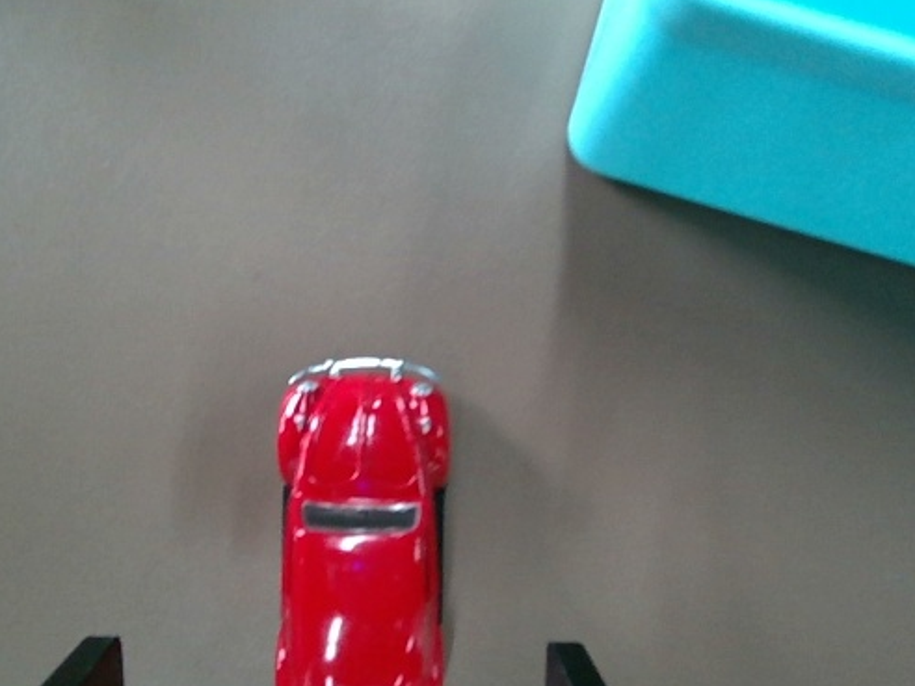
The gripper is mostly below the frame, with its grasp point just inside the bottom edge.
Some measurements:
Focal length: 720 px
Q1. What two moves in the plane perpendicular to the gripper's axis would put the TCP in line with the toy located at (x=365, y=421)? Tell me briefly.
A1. Shift 0.5cm to the right and 5.0cm up.

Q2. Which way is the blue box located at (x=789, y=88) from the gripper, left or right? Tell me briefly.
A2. It's right for the blue box.

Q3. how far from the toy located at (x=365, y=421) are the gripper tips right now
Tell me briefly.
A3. The toy located at (x=365, y=421) is 6.0cm away.

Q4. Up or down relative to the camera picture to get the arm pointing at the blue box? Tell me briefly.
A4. The answer is up.

